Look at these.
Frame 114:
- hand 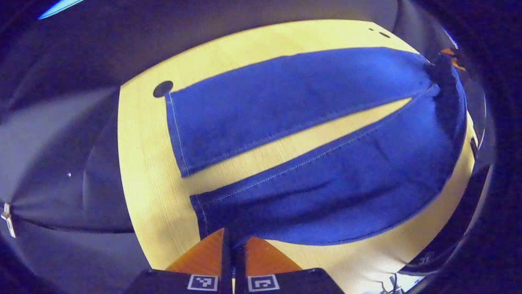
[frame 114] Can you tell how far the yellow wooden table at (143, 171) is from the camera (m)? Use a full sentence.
The range from the camera to the yellow wooden table at (143, 171) is 0.270 meters.
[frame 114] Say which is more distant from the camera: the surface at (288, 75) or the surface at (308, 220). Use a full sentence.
Between the surface at (288, 75) and the surface at (308, 220), the one lying at greater depth is the surface at (288, 75).
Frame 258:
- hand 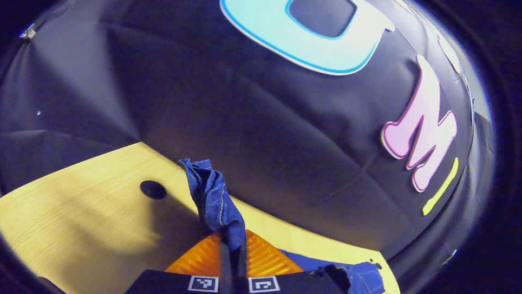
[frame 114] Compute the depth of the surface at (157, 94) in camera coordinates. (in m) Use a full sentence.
In camera coordinates, the surface at (157, 94) has a depth of 0.338 meters.
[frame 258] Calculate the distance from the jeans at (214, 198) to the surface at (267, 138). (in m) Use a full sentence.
The vector from the jeans at (214, 198) to the surface at (267, 138) has a length of 0.219 meters.
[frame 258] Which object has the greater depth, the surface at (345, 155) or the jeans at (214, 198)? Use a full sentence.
Of the two, the surface at (345, 155) and the jeans at (214, 198), the farther is the surface at (345, 155).
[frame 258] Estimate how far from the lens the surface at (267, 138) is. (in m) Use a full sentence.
The surface at (267, 138) appears at a camera distance of 0.329 meters.
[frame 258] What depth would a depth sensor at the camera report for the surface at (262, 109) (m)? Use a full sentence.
The distance from the camera to the surface at (262, 109) is 0.301 meters.
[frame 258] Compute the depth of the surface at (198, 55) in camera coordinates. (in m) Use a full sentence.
As far as I can tell, the surface at (198, 55) is 0.258 meters from the camera.
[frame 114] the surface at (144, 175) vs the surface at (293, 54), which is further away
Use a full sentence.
In terms of distance to the camera, between the surface at (144, 175) and the surface at (293, 54) the larger belongs to the surface at (293, 54).
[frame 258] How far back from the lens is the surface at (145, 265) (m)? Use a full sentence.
Relative to the camera, the surface at (145, 265) sits at a depth of 0.144 meters.
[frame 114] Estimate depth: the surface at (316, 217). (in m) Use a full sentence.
The range from the camera to the surface at (316, 217) is 0.220 meters.
